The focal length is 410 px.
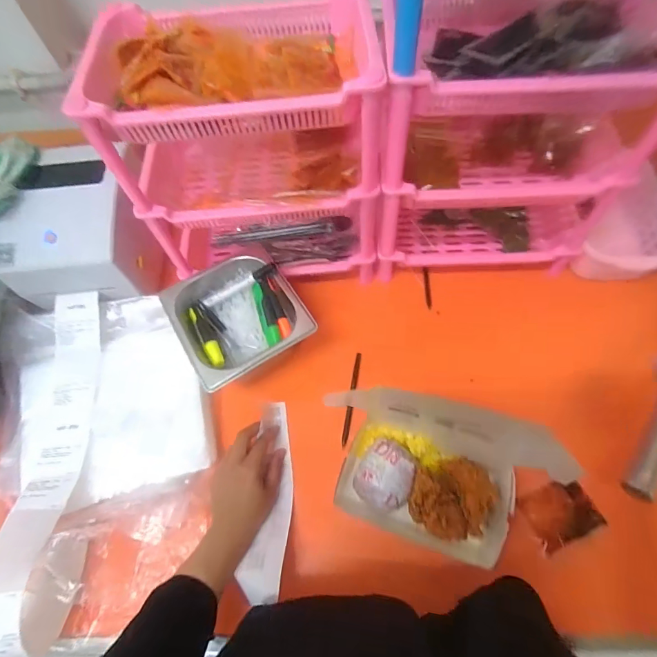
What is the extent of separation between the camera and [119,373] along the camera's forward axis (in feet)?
1.95

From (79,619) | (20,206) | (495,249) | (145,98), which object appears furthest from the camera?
(495,249)

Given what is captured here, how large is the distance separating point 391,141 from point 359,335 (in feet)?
0.93

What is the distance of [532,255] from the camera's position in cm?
62.2

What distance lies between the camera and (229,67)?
439 mm

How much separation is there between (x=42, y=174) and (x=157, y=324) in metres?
0.28

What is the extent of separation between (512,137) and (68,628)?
818mm

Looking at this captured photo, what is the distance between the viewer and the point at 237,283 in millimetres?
598

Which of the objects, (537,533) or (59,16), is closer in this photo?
(537,533)

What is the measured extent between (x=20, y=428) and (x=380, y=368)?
511 mm

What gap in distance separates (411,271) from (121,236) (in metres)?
0.43

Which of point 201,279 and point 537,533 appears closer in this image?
point 537,533

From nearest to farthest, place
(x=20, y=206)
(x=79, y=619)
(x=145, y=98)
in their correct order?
(x=145, y=98) → (x=79, y=619) → (x=20, y=206)

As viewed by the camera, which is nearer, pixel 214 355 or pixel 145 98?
pixel 145 98

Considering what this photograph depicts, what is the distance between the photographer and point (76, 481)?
52.8 cm

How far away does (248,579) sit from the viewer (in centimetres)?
44.6

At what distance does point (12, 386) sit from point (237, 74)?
0.53 meters

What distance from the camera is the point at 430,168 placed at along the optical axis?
1.831ft

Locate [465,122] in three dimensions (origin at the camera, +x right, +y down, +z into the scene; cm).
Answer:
(19.2, -28.9, 56.0)

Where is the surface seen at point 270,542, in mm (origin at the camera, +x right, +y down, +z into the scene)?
(-67, 248, 477)

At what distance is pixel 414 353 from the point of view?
24.31 inches

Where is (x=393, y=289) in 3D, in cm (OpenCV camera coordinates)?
(10.6, -6.4, 65.8)

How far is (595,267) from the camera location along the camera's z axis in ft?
2.03
